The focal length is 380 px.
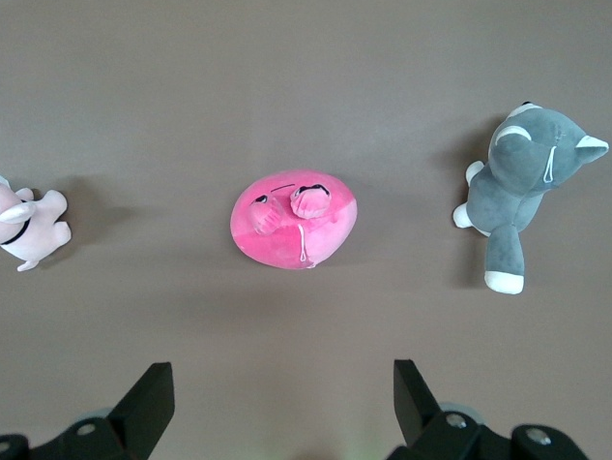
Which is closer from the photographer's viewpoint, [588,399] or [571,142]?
[571,142]

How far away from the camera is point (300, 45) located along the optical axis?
0.608m

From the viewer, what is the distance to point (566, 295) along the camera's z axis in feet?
2.111

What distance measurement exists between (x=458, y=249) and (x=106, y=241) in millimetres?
616

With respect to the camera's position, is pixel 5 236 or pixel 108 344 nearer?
pixel 5 236

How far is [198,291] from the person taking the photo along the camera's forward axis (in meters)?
0.668

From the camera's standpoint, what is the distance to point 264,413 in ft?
2.272

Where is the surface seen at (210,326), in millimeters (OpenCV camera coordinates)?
(-173, 175, 675)

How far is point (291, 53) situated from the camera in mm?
610

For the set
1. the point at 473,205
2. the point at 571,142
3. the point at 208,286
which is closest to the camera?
the point at 571,142

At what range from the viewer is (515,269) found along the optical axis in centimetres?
52.3

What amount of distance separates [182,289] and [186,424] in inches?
10.39

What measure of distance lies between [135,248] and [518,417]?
0.758m

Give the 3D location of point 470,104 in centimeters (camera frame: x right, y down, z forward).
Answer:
(27.0, -20.6, 60.9)

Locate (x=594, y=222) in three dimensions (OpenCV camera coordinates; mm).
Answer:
(489, -13, 625)

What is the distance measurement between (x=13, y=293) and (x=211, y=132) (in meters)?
0.472

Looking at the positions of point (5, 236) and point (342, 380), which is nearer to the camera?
point (5, 236)

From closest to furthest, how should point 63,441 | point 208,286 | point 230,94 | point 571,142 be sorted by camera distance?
point 63,441, point 571,142, point 230,94, point 208,286

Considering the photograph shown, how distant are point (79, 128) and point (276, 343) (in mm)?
507

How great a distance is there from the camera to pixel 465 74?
23.75 inches

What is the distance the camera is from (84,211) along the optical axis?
2.155 ft

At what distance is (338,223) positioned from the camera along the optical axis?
1.719ft

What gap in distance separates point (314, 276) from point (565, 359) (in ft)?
1.550
